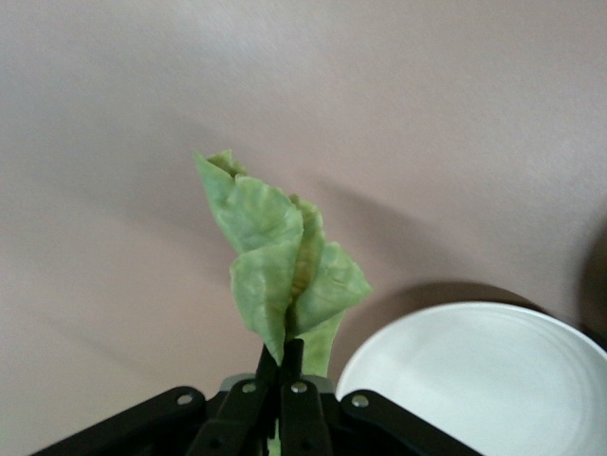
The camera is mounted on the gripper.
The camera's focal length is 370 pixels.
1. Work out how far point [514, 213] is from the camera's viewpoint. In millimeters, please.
roughly 234 millimeters
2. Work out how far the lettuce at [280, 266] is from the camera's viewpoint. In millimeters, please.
roughly 142 millimeters
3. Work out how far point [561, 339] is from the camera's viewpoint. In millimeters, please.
roughly 229 millimeters
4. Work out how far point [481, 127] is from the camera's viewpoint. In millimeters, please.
roughly 225 millimeters
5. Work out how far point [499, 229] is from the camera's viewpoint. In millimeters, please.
roughly 238 millimeters
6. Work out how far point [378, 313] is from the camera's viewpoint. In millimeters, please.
roughly 273 millimeters
